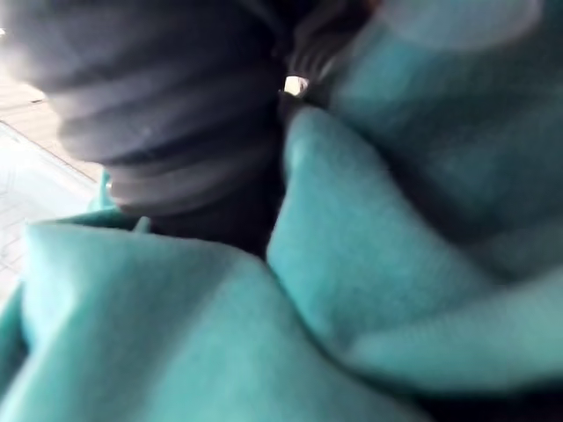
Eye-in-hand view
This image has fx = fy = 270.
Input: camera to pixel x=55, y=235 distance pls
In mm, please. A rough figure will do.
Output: 57 mm
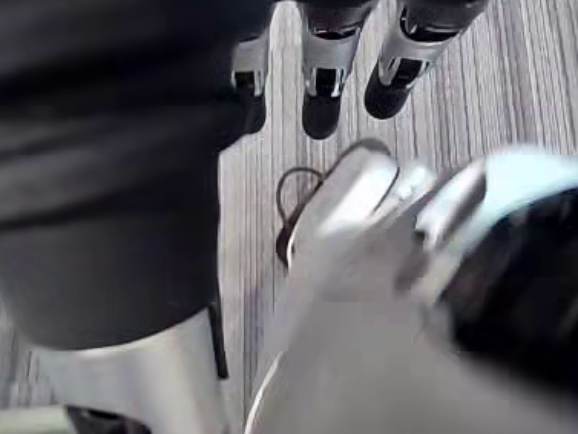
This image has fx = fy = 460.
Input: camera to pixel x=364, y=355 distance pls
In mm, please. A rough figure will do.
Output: 126 mm
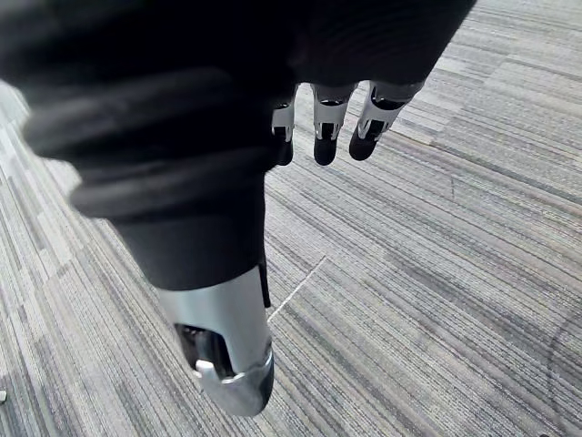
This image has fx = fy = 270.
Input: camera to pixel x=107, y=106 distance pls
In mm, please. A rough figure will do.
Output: 41 mm
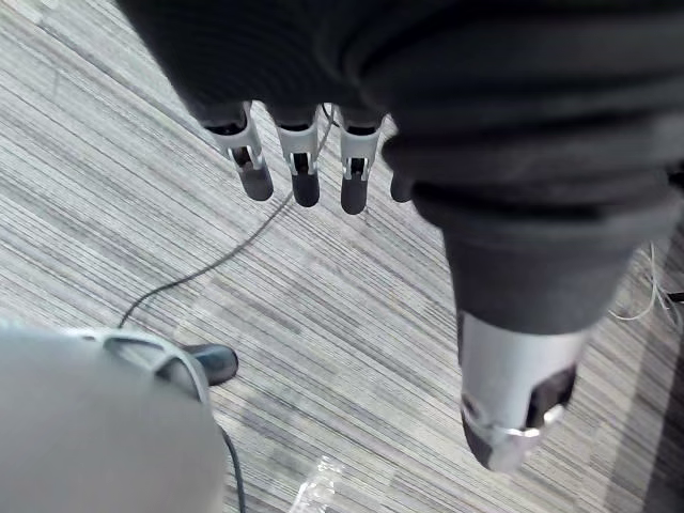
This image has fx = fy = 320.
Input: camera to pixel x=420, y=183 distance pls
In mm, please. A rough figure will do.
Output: 65 mm
